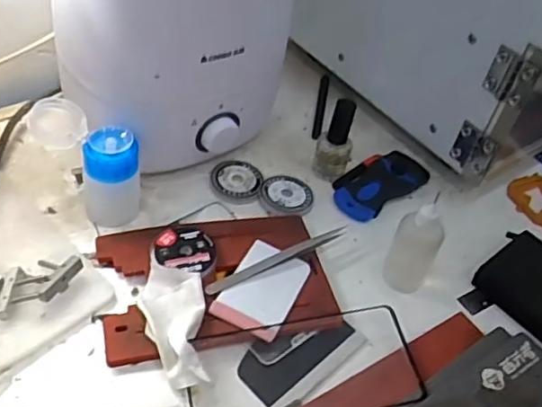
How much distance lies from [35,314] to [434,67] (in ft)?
1.274

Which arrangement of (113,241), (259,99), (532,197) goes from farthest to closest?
(532,197) → (259,99) → (113,241)

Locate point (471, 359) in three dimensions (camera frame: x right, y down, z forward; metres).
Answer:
(0.145, 0.113, 0.442)

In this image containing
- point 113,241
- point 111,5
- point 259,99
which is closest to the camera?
point 111,5

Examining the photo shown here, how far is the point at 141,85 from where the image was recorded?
44.9 cm

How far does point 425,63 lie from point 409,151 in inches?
3.66

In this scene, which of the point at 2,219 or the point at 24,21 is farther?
the point at 24,21

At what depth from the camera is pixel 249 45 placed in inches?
18.62

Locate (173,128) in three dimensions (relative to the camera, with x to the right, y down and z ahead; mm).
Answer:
(-77, -59, 485)

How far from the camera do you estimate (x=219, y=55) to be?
0.459 meters

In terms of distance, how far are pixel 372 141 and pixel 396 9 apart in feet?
0.420

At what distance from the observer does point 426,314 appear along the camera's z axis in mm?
480

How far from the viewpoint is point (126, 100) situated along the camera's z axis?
18.00 inches

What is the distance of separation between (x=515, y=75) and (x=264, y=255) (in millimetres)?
245

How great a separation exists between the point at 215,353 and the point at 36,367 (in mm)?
118

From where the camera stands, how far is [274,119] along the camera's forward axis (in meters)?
0.610

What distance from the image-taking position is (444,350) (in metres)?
0.445

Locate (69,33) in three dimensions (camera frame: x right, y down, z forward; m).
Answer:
(-0.150, -0.127, 0.453)

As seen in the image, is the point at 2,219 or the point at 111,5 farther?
the point at 2,219

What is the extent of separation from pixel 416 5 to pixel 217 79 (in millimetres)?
201

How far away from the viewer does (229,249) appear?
1.579 feet

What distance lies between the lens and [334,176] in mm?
563
